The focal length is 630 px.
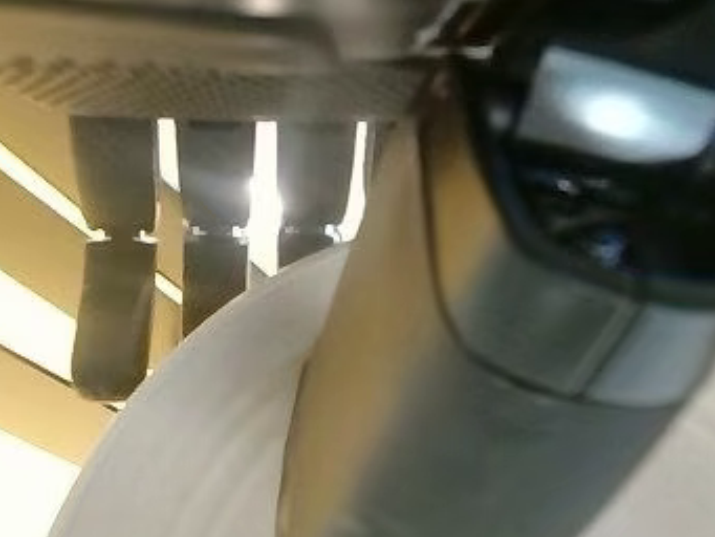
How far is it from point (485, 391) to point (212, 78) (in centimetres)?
4.5

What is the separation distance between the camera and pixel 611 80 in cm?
5.7

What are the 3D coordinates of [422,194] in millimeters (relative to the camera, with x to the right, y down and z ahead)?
(6, -7, 64)

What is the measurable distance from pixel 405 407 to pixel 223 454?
0.054 metres

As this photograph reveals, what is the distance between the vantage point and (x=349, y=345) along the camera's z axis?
8.3 centimetres

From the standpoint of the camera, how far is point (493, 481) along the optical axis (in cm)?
7.0

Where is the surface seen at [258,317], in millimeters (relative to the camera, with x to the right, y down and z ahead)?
(-17, 9, 110)

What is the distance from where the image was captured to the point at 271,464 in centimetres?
11.3

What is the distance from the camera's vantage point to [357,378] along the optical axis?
79 millimetres

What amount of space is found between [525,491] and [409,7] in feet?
0.165

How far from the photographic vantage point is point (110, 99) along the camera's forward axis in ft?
0.258

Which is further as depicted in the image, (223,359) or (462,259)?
(223,359)

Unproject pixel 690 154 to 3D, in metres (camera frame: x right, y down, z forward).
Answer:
(0.027, -0.009, 0.057)

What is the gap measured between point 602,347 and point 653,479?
0.089m

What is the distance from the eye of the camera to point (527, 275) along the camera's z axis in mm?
54

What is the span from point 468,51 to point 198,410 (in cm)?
7.5

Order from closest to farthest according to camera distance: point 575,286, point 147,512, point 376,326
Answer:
1. point 575,286
2. point 376,326
3. point 147,512

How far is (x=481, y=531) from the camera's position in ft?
0.252

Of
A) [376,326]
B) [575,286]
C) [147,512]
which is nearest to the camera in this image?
[575,286]

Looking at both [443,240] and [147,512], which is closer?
[443,240]

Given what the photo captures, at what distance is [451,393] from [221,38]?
0.041 m

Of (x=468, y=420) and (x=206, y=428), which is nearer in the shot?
(x=468, y=420)

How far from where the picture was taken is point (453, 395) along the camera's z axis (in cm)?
6.4
